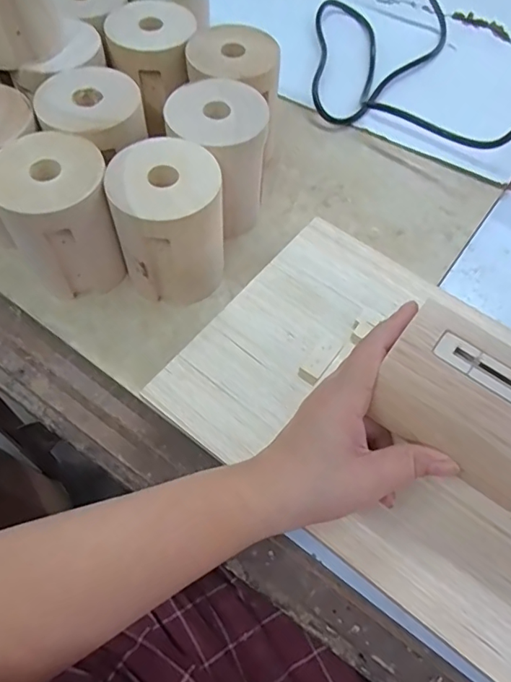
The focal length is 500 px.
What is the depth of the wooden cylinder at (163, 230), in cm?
38.1
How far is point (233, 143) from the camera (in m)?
0.38
